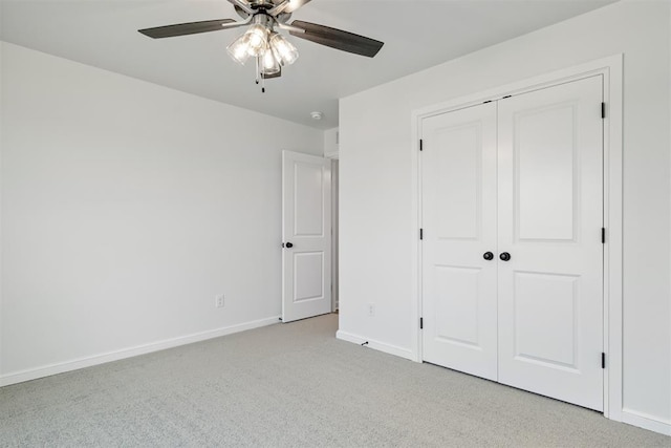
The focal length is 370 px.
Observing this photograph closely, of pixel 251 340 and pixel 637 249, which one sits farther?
pixel 251 340

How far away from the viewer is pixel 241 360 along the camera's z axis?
3.04 metres

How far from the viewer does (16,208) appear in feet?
8.53

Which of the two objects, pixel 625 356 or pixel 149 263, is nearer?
pixel 625 356

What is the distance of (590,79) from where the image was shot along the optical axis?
2.20 meters

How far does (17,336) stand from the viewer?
2611mm

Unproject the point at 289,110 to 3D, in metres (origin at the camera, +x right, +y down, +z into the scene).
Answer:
(-0.49, -1.22, 4.02)

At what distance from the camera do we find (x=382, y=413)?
2164 mm

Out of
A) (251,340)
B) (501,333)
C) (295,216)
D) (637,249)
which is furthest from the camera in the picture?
(295,216)

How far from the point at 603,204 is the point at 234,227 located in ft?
10.3

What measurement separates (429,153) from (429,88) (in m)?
0.52

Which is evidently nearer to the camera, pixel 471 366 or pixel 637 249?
pixel 637 249

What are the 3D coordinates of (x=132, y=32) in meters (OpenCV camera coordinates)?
(-1.32, -1.25, 2.43)

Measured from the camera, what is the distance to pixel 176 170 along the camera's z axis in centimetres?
346

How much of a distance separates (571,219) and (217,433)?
2.37m

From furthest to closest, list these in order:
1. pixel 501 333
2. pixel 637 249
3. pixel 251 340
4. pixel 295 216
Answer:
pixel 295 216 → pixel 251 340 → pixel 501 333 → pixel 637 249

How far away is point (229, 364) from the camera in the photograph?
2.95m

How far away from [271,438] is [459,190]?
79.9 inches

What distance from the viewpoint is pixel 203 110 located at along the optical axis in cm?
365

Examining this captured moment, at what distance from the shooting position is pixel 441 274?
2.88m

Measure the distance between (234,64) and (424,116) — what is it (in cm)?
155

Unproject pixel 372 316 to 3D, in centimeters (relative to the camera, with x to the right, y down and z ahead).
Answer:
(34, 83, 337)

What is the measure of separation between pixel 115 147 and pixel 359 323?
2.60m
